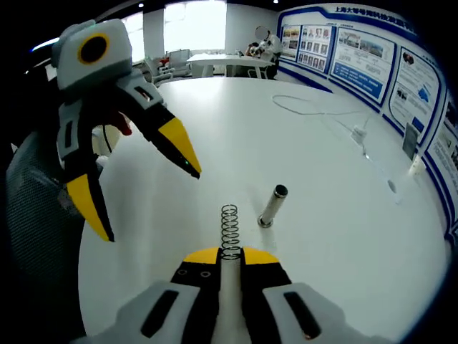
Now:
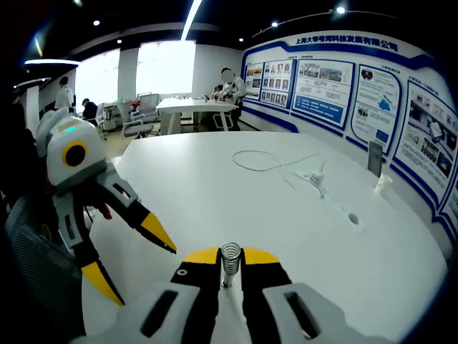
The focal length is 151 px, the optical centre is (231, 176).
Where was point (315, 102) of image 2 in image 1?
[355, 72]
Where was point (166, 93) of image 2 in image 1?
[197, 49]
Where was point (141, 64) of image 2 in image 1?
[168, 23]
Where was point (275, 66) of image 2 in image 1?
[314, 30]
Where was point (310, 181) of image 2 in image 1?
[353, 136]
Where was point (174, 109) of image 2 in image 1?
[206, 62]
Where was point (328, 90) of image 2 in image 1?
[369, 63]
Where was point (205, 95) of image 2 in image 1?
[239, 51]
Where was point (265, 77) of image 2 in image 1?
[302, 40]
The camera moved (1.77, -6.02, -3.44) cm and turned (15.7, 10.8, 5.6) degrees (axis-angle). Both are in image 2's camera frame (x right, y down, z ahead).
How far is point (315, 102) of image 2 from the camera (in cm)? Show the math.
Match in image 1: (355, 72)
Lens distortion: too large to triangulate
Depth by eye ≈ 198.3 cm
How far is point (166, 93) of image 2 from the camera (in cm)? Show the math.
Match in image 1: (197, 49)
Lens distortion: too large to triangulate
Depth by eye ≈ 358.0 cm
